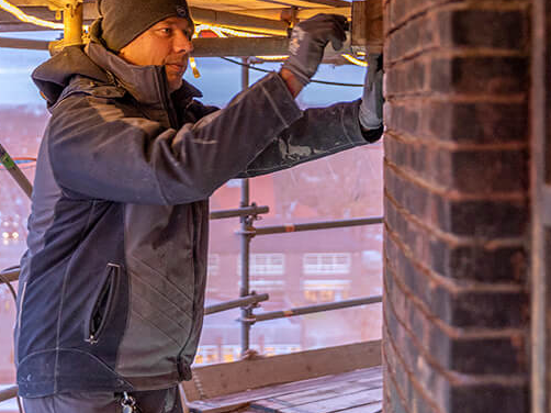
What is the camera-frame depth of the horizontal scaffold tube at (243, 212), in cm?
472.7
